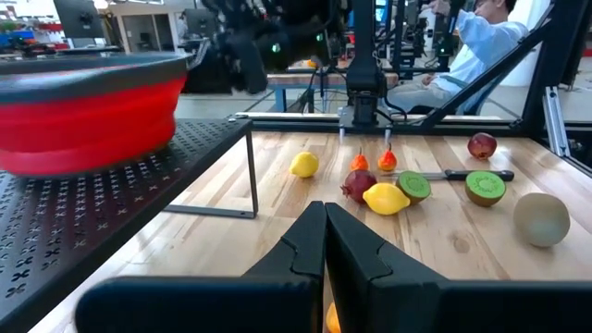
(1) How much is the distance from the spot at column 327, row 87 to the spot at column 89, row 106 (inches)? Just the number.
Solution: 60
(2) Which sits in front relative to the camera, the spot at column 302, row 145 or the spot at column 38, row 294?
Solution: spot at column 38, row 294
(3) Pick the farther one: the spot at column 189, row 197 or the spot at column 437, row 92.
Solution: spot at column 437, row 92
